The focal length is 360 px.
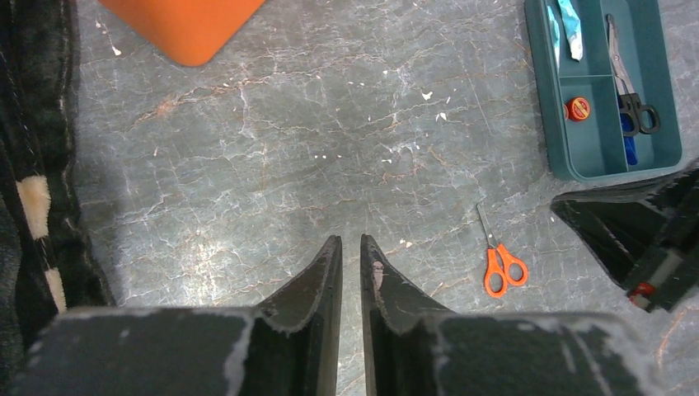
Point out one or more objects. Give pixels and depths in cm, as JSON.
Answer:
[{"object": "teal compartment tray", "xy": [606, 162], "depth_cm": 38.5}]

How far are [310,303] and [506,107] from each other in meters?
0.349

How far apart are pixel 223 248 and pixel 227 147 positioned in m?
0.084

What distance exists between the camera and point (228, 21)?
273 mm

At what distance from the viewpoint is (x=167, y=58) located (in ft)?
0.953

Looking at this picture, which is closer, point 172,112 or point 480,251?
point 172,112

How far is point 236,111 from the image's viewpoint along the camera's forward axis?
0.300 metres

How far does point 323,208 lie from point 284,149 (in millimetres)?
61

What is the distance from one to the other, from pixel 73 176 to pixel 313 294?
27.6cm

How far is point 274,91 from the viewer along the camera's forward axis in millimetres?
309

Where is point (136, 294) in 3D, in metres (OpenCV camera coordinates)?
(-0.169, 0.073, 0.273)

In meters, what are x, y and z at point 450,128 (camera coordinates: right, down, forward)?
(0.093, -0.069, 0.348)

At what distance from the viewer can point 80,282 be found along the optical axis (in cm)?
25.7

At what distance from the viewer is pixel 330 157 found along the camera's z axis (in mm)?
317

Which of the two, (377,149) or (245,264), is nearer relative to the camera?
(245,264)

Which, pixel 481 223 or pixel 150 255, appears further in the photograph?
pixel 481 223

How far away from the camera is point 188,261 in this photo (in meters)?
0.284

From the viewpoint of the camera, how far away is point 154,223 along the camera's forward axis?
0.918ft
